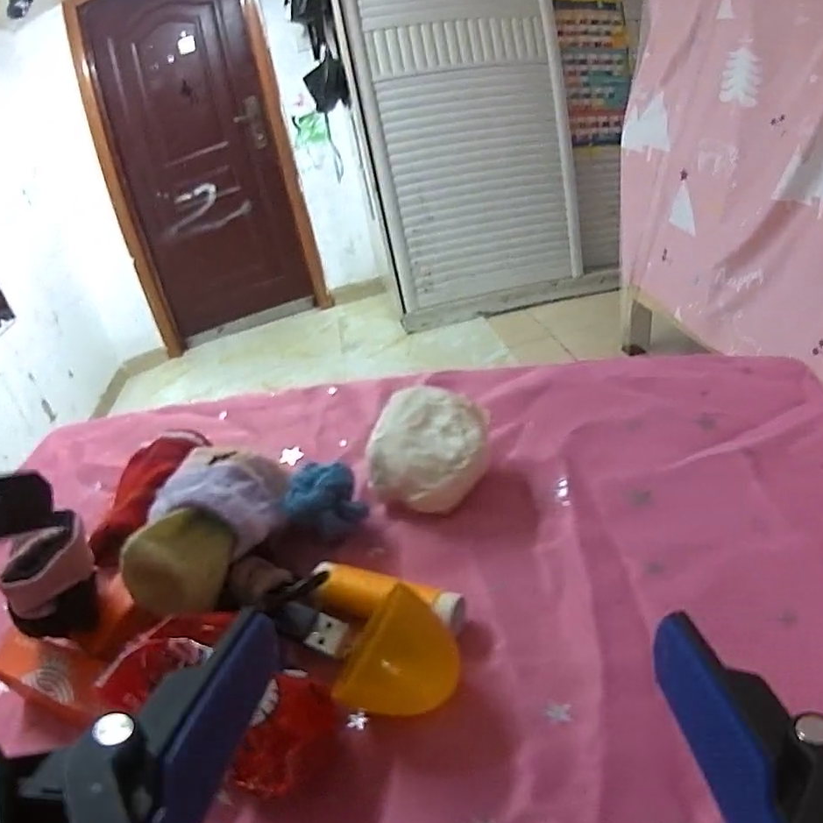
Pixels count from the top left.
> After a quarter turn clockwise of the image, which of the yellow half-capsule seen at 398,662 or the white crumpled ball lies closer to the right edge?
the white crumpled ball
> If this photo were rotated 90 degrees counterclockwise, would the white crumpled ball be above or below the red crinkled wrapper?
above
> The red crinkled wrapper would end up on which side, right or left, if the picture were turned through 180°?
right
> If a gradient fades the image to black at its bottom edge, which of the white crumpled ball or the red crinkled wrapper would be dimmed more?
the red crinkled wrapper
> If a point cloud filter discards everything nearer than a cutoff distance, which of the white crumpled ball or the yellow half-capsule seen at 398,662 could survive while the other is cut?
the white crumpled ball
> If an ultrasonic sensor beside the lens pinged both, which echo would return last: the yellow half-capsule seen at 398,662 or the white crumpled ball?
the white crumpled ball
